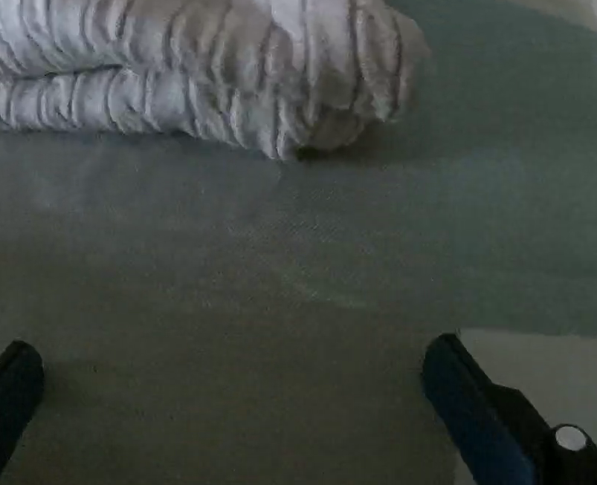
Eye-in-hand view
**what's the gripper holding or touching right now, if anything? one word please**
nothing

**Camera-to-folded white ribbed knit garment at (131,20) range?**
4.4 inches

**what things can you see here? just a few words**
folded ribbed fabric, flat surface, gripper fingers

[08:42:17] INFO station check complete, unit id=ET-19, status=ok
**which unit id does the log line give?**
the unit id in the log is ET-19.

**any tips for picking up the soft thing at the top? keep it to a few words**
grip all the layers together, gently

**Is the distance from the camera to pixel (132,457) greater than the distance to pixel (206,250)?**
no

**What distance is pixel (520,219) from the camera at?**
5.6 inches

